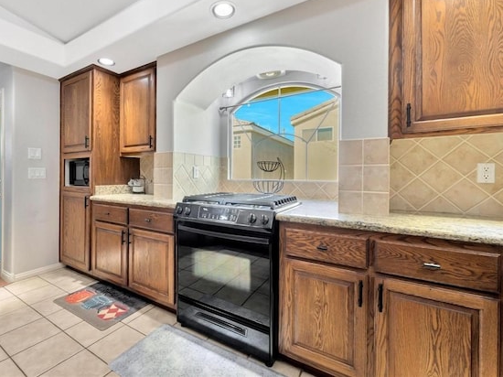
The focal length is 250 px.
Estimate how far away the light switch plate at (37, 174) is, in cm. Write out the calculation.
Opposite edges: (27, 173), (46, 173)
True size ≈ 20.8 cm
Apparent size = 46 − 27 = 19 px
Distance = focal length × true size / apparent size = 250 × 20.8 / 19 = 273.7 cm
